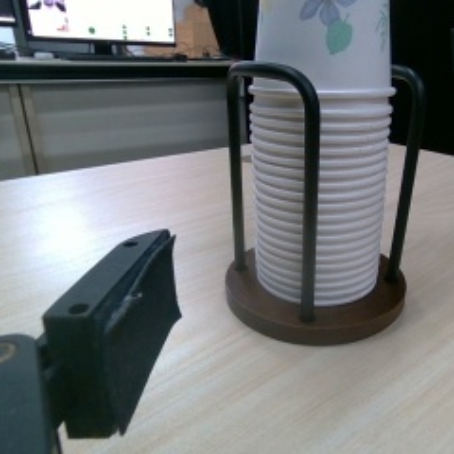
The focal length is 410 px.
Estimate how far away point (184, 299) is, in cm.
23.9
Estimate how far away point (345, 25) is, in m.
0.173
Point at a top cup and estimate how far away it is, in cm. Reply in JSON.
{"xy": [322, 36], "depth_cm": 17.2}
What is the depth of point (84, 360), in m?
0.059
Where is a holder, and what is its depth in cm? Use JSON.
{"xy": [343, 324], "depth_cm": 20.5}
